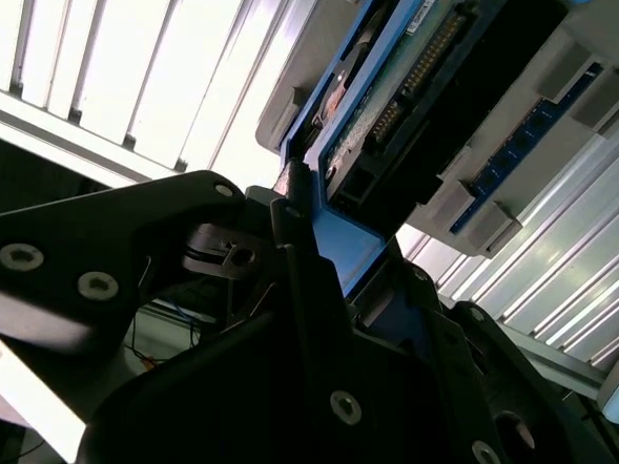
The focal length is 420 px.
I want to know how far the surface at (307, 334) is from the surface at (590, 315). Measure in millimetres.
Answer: 410 mm.
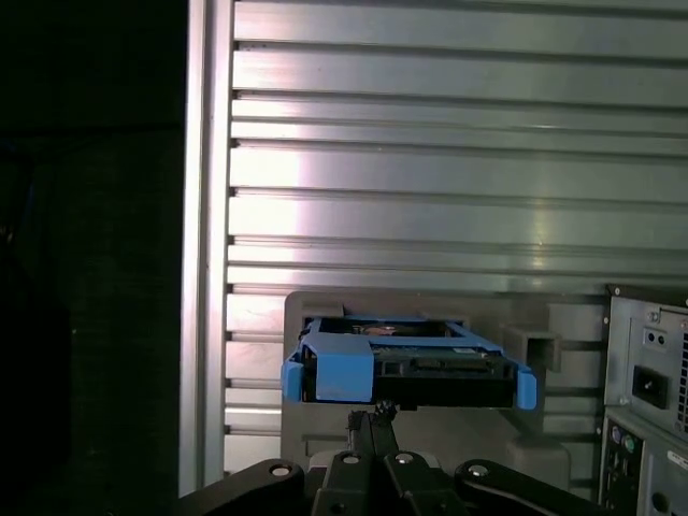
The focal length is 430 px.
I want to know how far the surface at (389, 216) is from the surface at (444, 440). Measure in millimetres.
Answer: 191 mm.
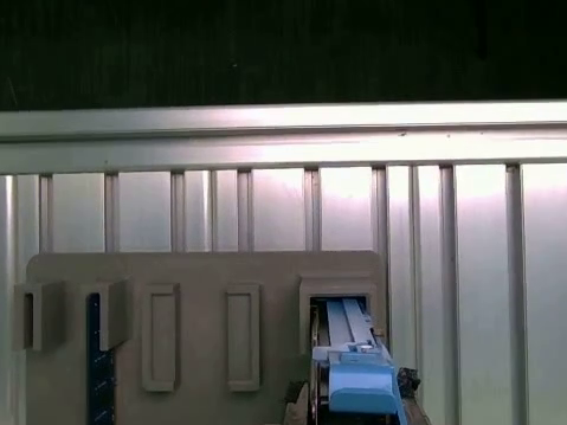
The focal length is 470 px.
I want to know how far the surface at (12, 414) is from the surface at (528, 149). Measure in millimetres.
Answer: 341 mm.
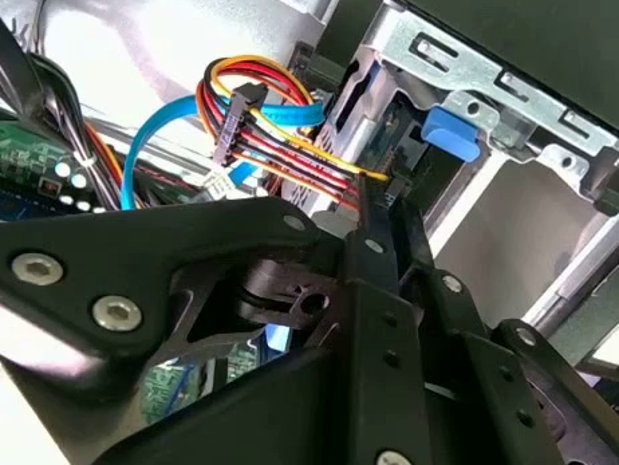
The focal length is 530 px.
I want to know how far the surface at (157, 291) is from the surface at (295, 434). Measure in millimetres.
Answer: 29 mm.
